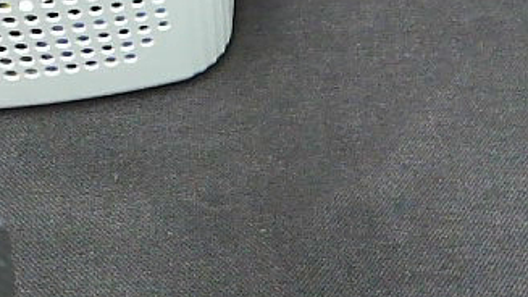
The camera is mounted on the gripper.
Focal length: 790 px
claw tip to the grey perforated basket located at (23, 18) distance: 0.281 m.
